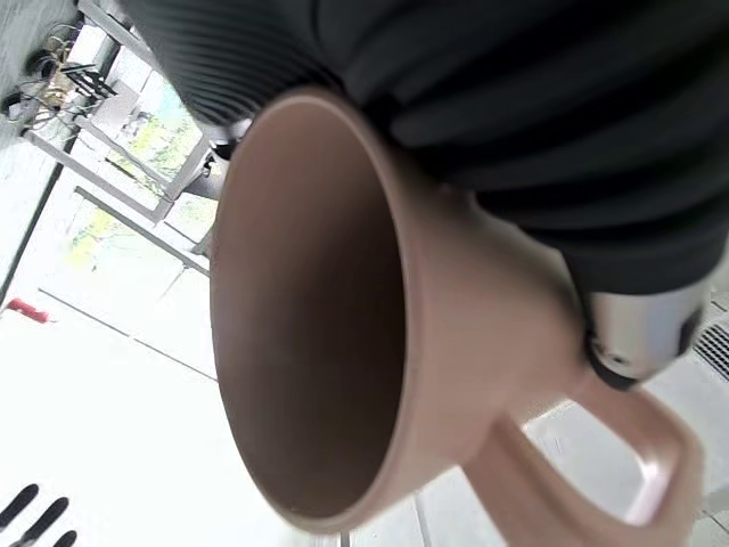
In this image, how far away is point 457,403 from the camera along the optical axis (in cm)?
6.7

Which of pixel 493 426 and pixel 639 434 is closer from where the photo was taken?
pixel 493 426

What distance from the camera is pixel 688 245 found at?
2.05 inches

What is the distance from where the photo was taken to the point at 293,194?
0.106 meters

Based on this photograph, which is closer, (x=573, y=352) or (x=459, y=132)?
(x=459, y=132)

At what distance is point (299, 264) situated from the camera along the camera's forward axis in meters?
0.121

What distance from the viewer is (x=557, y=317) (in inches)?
3.12

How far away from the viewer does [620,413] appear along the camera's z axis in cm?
10.3

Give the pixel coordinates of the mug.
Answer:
[342,320]

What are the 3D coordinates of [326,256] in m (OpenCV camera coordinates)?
(-0.015, -0.014, 0.123)

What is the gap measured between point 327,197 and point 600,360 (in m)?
0.088

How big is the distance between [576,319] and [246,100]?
0.301 ft

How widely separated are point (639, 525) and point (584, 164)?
77 millimetres

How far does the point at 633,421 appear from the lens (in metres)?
0.102

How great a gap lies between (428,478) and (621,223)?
0.192 feet

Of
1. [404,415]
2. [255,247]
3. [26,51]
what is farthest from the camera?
[26,51]

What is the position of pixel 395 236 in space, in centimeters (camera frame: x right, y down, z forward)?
(0.9, -2.1, 12.5)

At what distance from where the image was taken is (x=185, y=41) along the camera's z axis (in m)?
0.065
